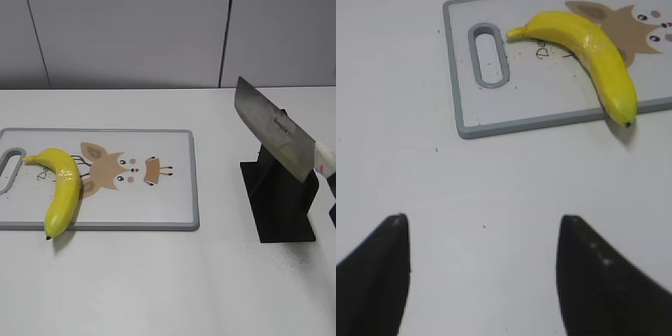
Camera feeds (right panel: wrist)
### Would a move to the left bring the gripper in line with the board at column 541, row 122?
No.

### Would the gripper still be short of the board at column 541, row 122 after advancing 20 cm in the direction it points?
Yes.

